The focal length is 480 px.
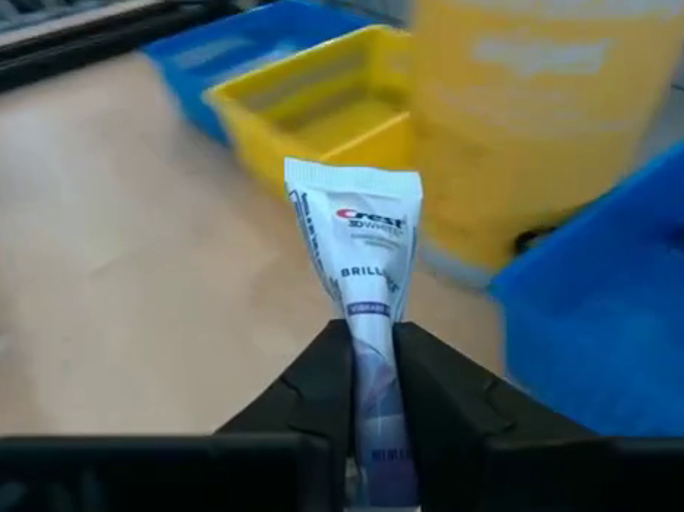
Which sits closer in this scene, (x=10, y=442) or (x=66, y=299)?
(x=10, y=442)

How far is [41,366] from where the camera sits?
0.697 feet

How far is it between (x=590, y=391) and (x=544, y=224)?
3.03 inches

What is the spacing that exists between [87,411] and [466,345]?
16.6cm

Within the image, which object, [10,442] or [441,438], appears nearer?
[10,442]

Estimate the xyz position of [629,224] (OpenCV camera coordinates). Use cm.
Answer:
(12.8, -1.4, 21.7)

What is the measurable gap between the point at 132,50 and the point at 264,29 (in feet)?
0.56

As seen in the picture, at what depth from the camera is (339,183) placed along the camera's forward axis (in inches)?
4.30

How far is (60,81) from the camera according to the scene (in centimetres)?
44.1

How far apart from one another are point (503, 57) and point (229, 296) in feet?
0.53

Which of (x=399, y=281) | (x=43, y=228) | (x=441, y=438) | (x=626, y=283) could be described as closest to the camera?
(x=441, y=438)

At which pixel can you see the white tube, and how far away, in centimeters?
[356,262], 10.1 centimeters

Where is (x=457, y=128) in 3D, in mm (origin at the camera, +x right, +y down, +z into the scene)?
(44, -49, 184)

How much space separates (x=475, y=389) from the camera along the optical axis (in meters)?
0.07

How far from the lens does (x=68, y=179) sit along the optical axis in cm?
32.2

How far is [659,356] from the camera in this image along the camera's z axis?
20.3 centimetres

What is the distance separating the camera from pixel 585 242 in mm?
195

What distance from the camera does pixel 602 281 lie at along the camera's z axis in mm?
231
